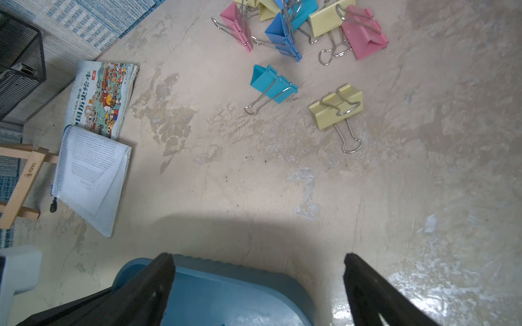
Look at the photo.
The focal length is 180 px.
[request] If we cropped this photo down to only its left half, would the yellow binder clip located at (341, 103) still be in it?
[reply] No.
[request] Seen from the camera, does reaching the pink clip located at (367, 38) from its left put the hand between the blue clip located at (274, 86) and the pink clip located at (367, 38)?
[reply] Yes.
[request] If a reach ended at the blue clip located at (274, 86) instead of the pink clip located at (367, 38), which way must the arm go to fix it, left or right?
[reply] Right.
